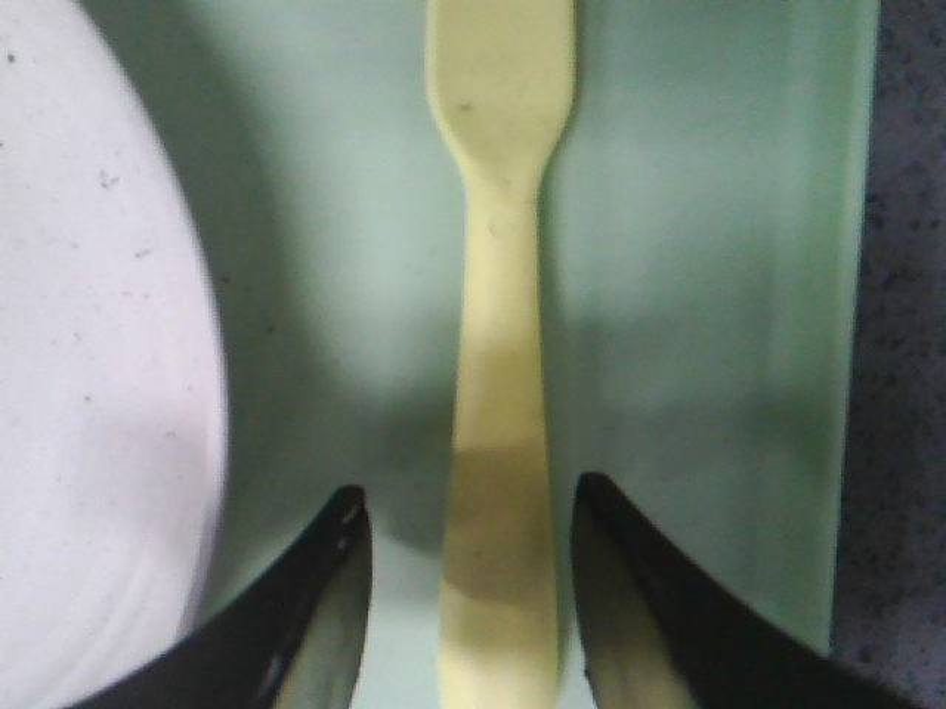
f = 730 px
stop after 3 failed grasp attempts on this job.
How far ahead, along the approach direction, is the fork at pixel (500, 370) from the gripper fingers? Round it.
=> About 2 cm
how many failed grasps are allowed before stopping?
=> 3 attempts
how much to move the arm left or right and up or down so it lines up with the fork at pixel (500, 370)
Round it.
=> 0 cm right, 2 cm up
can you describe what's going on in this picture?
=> a yellow utensil lies in a pale green tray, with its handle between two dark gripper fingers at the bottom. part of a round white dish shows on the left, and a dark speckled surface is visible on the right.
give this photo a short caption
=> yellow utensil between dark gripper fingers
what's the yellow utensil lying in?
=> a pale green tray
